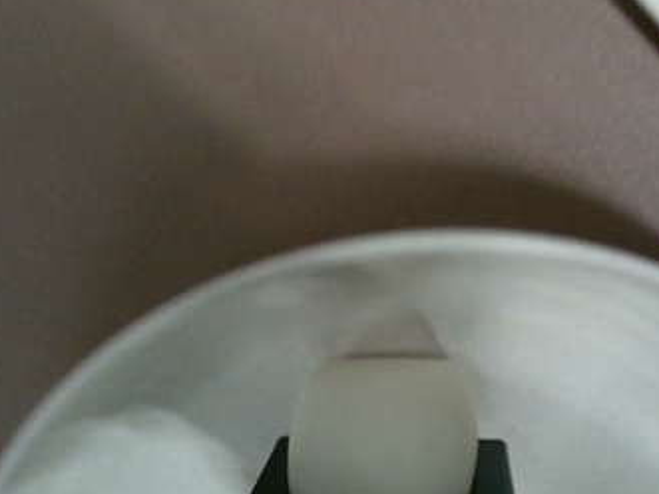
> What's the distance to the spot at column 383, row 483 from the camera position?
13.4cm.
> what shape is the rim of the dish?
round
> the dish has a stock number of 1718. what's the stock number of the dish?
the dish's stock number is 1718.
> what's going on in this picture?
a pale, smooth object sits between two dark gripper tips over a white dish on a brown surface.
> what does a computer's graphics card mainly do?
it renders the images and video that get shown on the screen.
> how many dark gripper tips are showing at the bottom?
two
